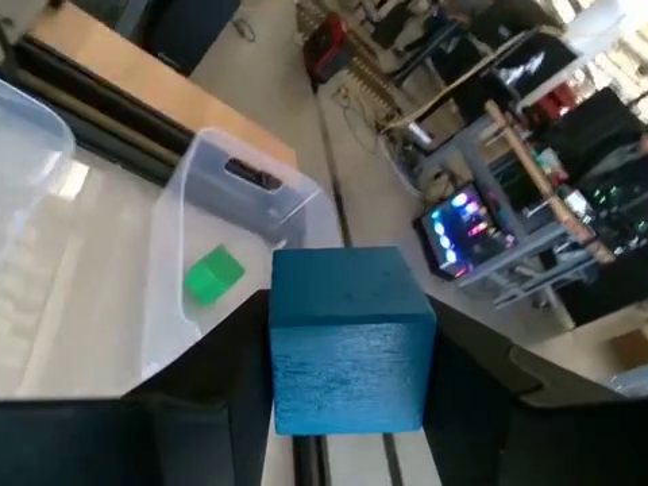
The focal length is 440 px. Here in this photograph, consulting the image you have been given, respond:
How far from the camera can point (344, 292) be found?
90mm

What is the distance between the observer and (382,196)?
3066mm

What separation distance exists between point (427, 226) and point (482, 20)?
5.959ft

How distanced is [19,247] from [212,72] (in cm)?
231.9

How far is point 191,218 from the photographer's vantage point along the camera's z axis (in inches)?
14.89

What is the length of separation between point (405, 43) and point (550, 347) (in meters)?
3.119

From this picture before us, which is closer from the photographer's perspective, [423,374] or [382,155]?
[423,374]

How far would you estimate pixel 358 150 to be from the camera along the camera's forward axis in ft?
10.522

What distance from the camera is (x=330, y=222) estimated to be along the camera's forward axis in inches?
15.23

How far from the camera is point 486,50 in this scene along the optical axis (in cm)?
355.8

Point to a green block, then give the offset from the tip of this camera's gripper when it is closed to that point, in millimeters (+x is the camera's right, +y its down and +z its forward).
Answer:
[215, 276], offset (-81, 5, 203)

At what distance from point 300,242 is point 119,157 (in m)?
0.173

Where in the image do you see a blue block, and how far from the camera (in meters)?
(348, 358), 0.084 meters

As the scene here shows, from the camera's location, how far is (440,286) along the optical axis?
2.913 meters

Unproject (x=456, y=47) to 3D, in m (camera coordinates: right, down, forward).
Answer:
(1.158, -1.713, 3.941)

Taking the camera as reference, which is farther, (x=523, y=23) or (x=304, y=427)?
(x=523, y=23)

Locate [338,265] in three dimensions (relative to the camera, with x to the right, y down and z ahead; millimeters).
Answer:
(3, 5, 100)

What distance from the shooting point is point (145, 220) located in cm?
34.1

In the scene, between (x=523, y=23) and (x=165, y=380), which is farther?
(x=523, y=23)
